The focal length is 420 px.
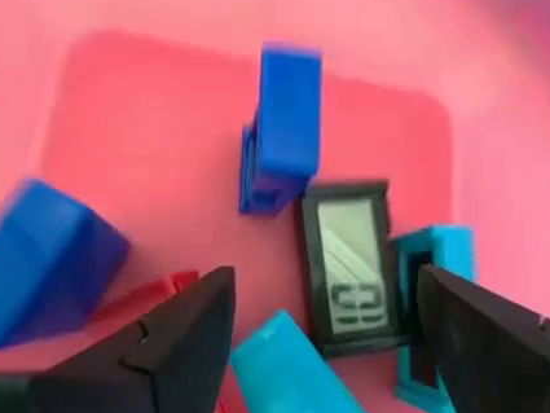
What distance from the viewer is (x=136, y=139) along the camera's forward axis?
0.540 feet

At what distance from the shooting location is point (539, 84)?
14.6 cm

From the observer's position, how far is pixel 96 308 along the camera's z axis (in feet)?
0.488

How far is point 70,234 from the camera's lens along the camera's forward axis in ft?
0.307

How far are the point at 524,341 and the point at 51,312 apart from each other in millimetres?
104

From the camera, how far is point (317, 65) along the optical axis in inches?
4.43

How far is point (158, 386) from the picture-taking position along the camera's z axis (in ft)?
0.199

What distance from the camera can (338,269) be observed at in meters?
0.150

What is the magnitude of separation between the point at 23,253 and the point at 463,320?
0.092 m

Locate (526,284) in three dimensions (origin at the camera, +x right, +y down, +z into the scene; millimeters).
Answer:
(110, 34, 179)

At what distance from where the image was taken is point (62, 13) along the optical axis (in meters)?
0.170

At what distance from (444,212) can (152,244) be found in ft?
0.398

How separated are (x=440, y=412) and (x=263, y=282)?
0.245 ft

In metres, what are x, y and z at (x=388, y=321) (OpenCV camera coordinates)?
(0.041, 0.041, 0.149)

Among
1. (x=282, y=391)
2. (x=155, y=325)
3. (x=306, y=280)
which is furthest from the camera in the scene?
(x=306, y=280)

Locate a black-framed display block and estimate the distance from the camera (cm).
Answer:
[348,280], 15.0 cm

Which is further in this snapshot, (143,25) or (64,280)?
(143,25)

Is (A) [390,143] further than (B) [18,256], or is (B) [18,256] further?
(A) [390,143]
